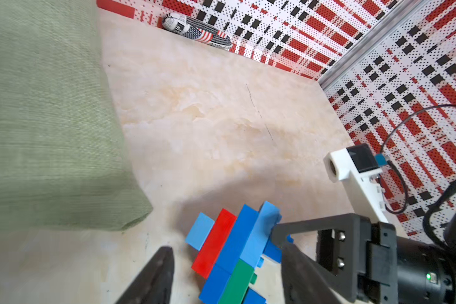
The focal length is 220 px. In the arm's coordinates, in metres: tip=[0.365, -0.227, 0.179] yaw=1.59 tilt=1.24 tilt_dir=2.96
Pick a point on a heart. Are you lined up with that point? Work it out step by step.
Heart: pixel (231, 254)
Going straight down, the gripper lands at: (137, 297)
Error right in the picture ≈ 0.072 m
Error up in the picture ≈ 0.032 m
Picture right, in the arm's axes = (cos(yaw), sin(yaw)) = (cos(1.59), sin(1.59)) = (-0.019, 1.000)
Picture up, in the arm's axes = (-sin(yaw), cos(yaw)) = (-1.000, -0.019)
Move = error right × picture right + error up × picture up = 0.072 × (-0.019, 1.000) + 0.032 × (-1.000, -0.019) = (-0.033, 0.071) m
New position = tip + move = (0.365, -0.227) + (-0.033, 0.071) = (0.332, -0.156) m
Length of the move = √((-0.033)² + 0.071²) = 0.078 m
Lined up (within 0.02 m)? 0.078 ≥ 0.02, so no
